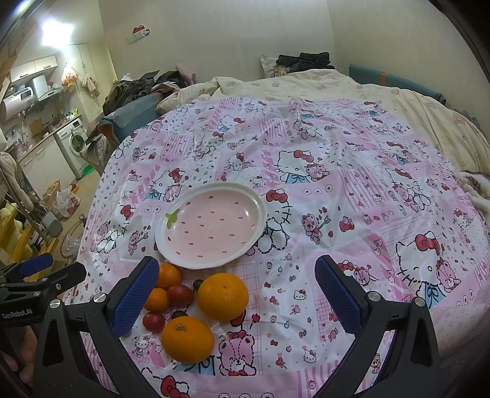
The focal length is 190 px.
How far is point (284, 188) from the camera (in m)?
0.36
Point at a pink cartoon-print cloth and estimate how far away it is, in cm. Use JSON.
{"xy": [351, 187], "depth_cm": 32.1}
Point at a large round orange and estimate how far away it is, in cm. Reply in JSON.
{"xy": [223, 293], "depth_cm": 20.0}
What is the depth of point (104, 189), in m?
0.46
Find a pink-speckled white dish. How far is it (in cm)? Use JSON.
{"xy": [211, 226], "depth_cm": 34.2}
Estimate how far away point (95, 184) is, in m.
1.73
